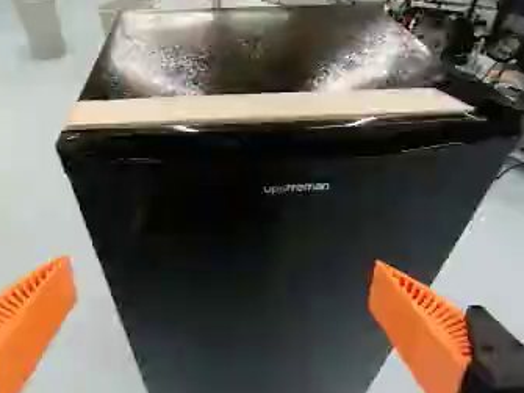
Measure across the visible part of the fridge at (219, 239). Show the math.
True span ~ 75.4 cm
Edges: (139, 371), (363, 5)
Apparent span = sqrt((363 - 139)**2 + (371 - 5)**2) = 429 px
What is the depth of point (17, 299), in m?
0.143
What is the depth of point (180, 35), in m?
0.570
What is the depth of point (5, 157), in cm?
167.2
